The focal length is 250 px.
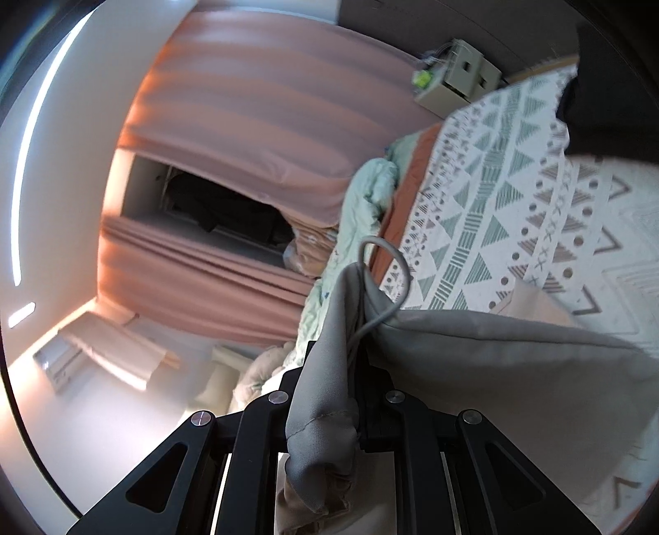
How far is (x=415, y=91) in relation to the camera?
1.200m

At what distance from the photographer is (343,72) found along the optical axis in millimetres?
1177

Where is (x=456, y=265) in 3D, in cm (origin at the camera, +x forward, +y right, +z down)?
(49.3, 26.1, -3.8)

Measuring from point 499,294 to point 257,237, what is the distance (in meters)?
1.839

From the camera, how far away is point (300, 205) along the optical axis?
4.712 feet

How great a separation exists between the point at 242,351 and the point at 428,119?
2.139 m

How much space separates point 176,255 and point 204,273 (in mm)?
246

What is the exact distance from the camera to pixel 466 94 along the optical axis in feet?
2.929

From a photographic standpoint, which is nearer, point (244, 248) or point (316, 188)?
point (316, 188)

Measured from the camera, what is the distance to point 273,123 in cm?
128.0

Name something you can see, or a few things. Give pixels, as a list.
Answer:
- small beige box (456, 78)

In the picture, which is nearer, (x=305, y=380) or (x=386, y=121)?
(x=305, y=380)

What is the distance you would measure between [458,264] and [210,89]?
1740 mm

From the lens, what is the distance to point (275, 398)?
0.245 feet

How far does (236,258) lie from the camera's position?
1576mm

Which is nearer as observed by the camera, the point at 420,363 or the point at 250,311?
the point at 420,363

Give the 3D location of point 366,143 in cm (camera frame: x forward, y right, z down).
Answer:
(135.1, 20.1, -83.7)

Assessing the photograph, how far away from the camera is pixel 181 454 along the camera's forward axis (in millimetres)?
48
